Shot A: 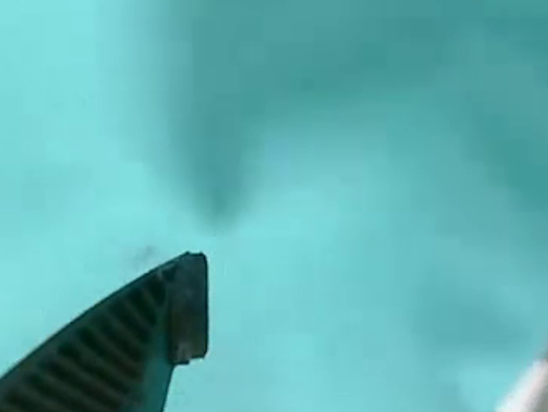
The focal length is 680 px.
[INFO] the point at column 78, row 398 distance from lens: 93 millimeters
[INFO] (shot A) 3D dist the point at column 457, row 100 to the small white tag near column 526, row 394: 71 millimeters
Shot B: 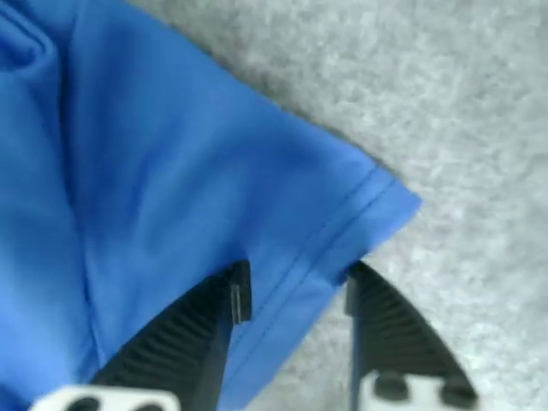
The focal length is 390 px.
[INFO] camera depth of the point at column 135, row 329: 123 millimeters
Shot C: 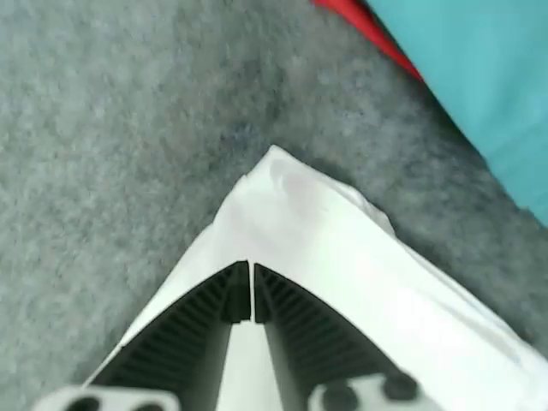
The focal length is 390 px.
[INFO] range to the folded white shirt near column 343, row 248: 172 millimeters
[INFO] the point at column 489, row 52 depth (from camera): 124 millimeters
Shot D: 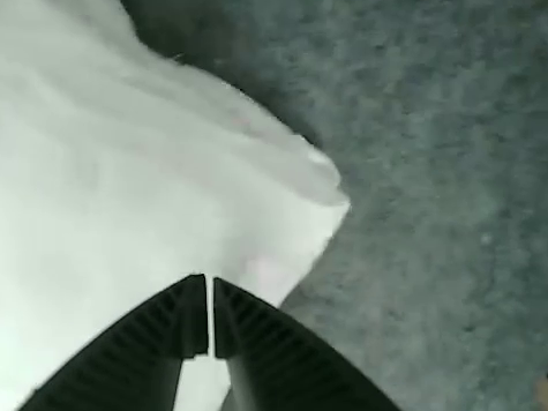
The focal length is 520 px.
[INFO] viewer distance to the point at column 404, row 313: 180 millimeters
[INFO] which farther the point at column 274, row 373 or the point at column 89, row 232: the point at column 89, row 232
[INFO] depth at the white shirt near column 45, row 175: 145 millimeters
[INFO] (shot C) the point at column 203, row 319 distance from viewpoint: 103 millimeters
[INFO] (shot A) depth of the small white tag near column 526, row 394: 163 millimeters
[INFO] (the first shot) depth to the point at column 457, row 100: 142 millimeters
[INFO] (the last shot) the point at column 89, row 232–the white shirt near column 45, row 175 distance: 21 millimeters
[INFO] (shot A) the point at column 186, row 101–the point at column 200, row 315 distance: 50 millimeters
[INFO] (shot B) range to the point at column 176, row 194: 106 millimeters
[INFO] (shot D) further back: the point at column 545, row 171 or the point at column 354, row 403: the point at column 545, row 171
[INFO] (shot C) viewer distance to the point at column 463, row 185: 172 millimeters
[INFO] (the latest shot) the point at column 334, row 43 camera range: 148 millimeters
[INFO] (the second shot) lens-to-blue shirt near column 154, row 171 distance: 103 millimeters
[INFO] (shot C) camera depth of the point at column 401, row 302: 167 millimeters
